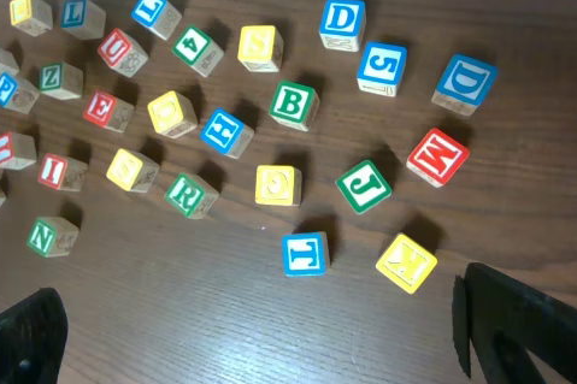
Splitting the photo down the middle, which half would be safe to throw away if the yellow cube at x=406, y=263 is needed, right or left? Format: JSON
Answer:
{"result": "left"}
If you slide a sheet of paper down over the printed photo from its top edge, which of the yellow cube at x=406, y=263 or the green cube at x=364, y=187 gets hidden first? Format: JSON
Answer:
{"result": "the green cube"}
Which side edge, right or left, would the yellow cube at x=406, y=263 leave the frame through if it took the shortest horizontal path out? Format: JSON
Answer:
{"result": "right"}
